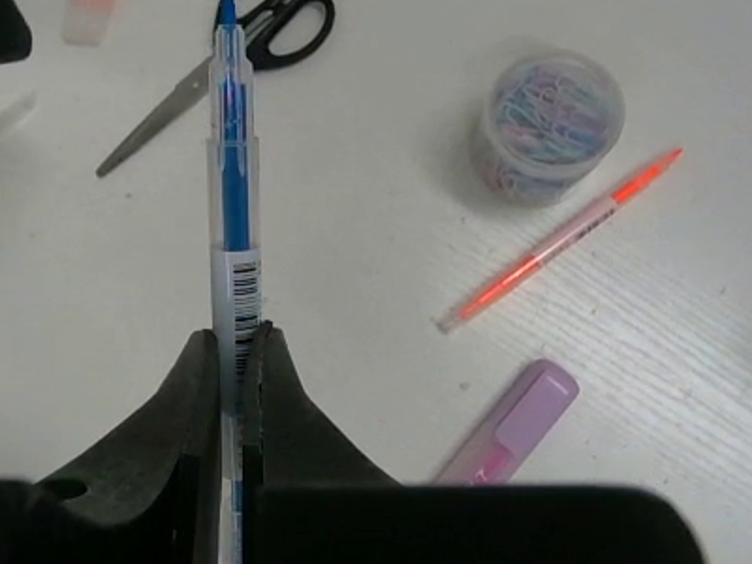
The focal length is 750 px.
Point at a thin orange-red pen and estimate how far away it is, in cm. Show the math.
Position in the image: (563, 239)
Edge pixels: (444, 330), (681, 148)
Span in pixels = sqrt((681 - 444)^2 + (330 - 148)^2) = 299 px
True span ≈ 14.8 cm
Distance from the camera = focal length * true span / span in pixels = 750 * 14.8 / 299 = 37.1 cm
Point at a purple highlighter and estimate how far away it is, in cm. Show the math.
Position in the image: (510, 423)
Edge pixels: (486, 414), (531, 451)
Span in pixels = sqrt((531 - 486)^2 + (451 - 414)^2) = 58 px
True span ≈ 2.5 cm
Distance from the camera = focal length * true span / span in pixels = 750 * 2.5 / 58 = 32.3 cm
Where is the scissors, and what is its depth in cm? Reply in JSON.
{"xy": [179, 100], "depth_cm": 40.4}
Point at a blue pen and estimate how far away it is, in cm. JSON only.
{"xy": [232, 160], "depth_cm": 13.6}
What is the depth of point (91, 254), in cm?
39.1
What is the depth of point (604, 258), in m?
0.357
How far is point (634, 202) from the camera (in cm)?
36.2
